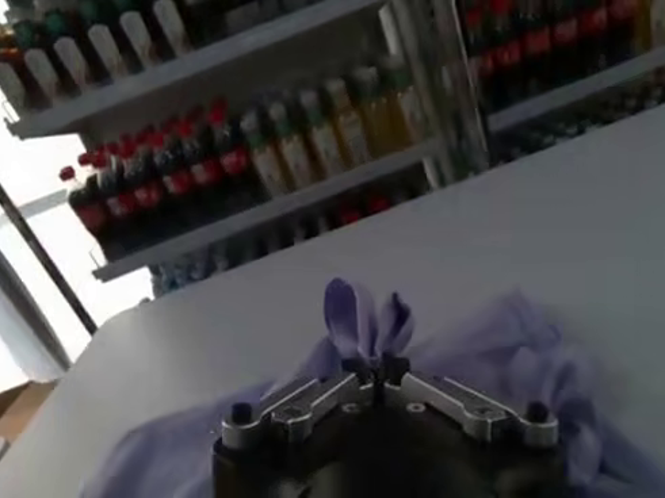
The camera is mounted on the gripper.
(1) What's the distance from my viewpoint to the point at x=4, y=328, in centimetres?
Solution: That's 184.7 centimeters.
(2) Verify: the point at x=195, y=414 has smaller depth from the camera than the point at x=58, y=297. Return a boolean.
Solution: True
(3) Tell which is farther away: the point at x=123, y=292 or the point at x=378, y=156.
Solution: It would be the point at x=123, y=292.
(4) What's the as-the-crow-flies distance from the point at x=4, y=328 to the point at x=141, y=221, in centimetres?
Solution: It comes to 123.0 centimeters.
